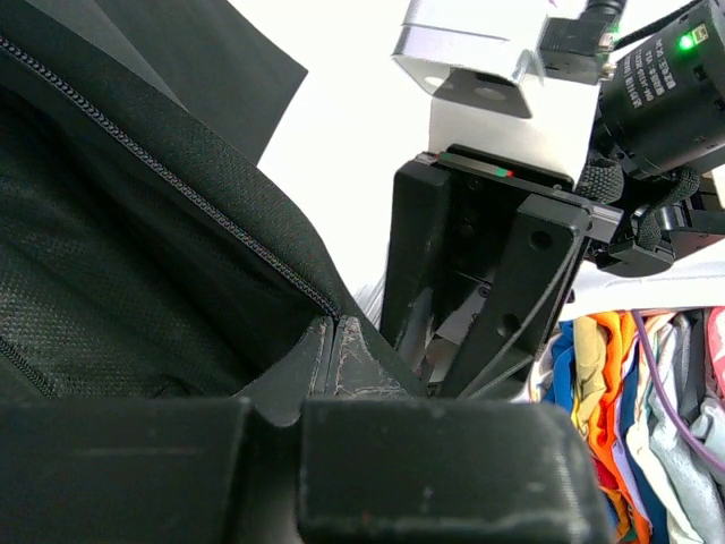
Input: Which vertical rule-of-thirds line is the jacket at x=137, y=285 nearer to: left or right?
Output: Left
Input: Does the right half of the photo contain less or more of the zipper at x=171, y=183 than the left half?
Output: Less
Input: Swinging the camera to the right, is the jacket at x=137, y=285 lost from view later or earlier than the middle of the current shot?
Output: Earlier
